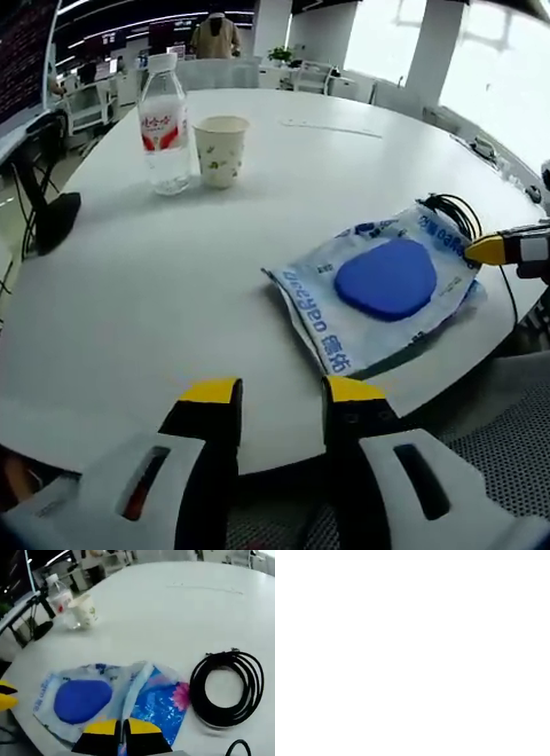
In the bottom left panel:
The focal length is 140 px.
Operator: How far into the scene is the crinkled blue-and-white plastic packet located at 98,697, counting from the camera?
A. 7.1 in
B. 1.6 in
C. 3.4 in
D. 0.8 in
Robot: A.
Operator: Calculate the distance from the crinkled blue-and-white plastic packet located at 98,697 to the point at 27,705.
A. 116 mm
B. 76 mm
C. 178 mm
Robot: C.
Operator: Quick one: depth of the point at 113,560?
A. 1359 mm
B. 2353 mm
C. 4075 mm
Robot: B.
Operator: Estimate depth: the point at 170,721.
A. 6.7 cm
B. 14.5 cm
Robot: B.
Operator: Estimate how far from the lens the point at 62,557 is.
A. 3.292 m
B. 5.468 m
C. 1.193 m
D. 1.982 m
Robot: A.
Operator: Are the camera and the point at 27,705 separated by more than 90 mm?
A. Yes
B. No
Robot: A.
